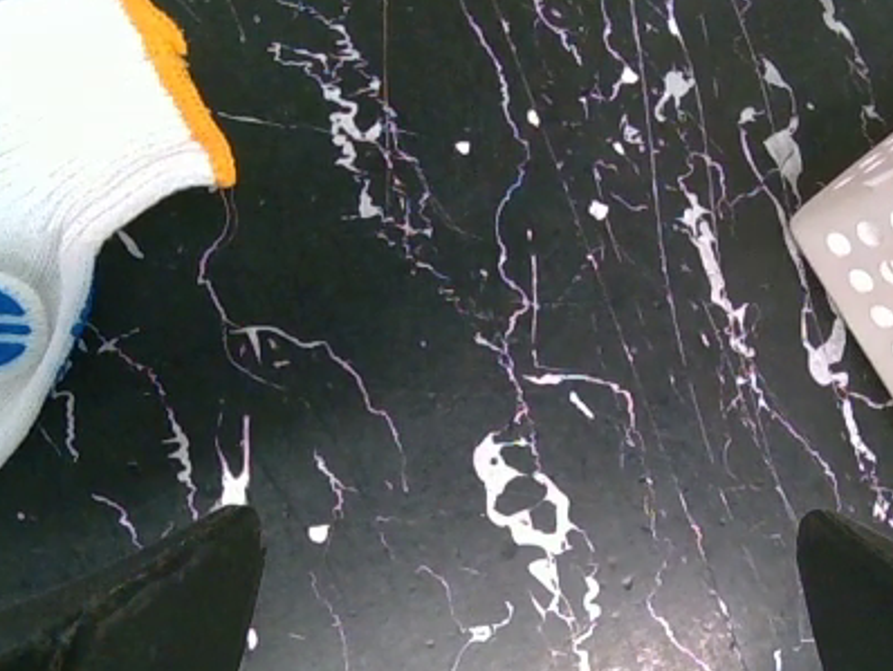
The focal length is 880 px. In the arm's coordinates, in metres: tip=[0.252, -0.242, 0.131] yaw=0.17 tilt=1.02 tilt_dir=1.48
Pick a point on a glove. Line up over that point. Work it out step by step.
Glove: at (7, 129)
Where the gripper would land: (375, 520)
Gap right in the picture ≈ -0.099 m
Gap up in the picture ≈ 0.098 m
Picture right, in the arm's axes = (cos(yaw), sin(yaw)) = (cos(0.17), sin(0.17)) = (0.986, 0.169)
Picture up, in the arm's axes = (-sin(yaw), cos(yaw)) = (-0.169, 0.986)
Move = gap right × picture right + gap up × picture up = -0.099 × (0.986, 0.169) + 0.098 × (-0.169, 0.986) = (-0.114, 0.080) m
New position = tip + move = (0.252, -0.242) + (-0.114, 0.080) = (0.138, -0.162) m
Distance to move = √((-0.114)² + 0.080²) = 0.139 m
Already lined up (within 0.02 m)? 0.139 ≥ 0.02, so no
